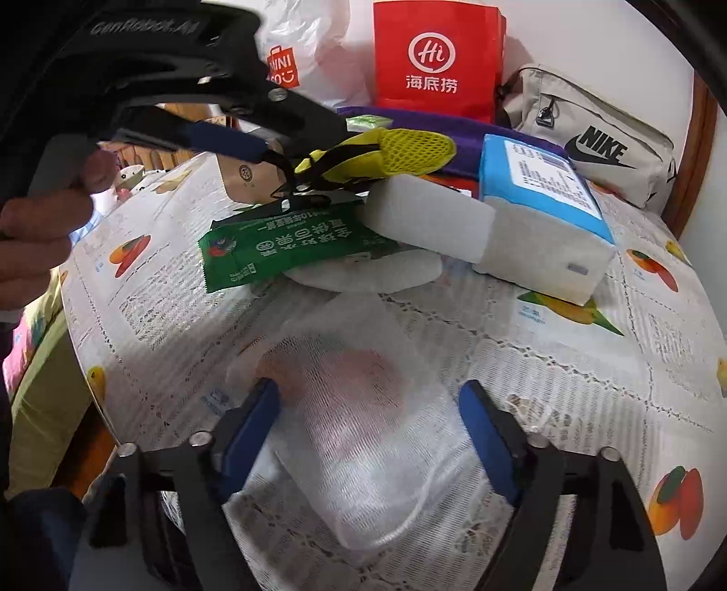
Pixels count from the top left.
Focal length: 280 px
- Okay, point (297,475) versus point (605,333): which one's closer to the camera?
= point (297,475)
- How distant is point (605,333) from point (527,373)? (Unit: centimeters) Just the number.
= 7.9
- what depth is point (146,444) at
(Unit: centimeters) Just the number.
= 9.4
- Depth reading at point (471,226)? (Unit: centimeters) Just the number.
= 12.0
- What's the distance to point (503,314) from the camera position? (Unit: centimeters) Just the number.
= 14.8
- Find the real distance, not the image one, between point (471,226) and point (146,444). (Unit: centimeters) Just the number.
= 19.2
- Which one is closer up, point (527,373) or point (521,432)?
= point (521,432)
